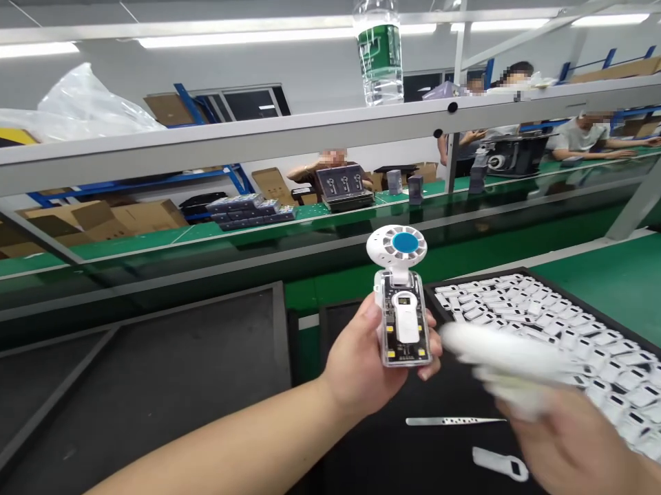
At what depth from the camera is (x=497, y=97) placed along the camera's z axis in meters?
0.292

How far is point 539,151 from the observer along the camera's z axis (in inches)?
47.16

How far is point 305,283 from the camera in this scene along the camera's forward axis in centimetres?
67.7

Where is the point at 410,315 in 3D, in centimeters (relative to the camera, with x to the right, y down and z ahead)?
(7.3, 8.2, 18.9)

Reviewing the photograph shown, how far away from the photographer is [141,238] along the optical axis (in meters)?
1.566

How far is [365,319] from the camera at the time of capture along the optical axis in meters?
0.171

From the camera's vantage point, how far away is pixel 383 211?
54.86 inches

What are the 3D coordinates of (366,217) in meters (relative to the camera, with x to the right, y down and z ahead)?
(0.246, -0.268, 1.407)

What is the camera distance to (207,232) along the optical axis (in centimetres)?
133.5

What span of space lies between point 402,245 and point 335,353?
0.137 m

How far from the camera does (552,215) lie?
52.60 inches

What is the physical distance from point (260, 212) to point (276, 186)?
2056 mm

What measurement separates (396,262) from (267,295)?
30.6 cm

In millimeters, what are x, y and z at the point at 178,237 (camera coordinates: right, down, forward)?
(-862, -77, 1382)

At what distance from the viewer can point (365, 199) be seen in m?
1.206

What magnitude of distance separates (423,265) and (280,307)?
1.634 feet

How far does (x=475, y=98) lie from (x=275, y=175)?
122.11 inches
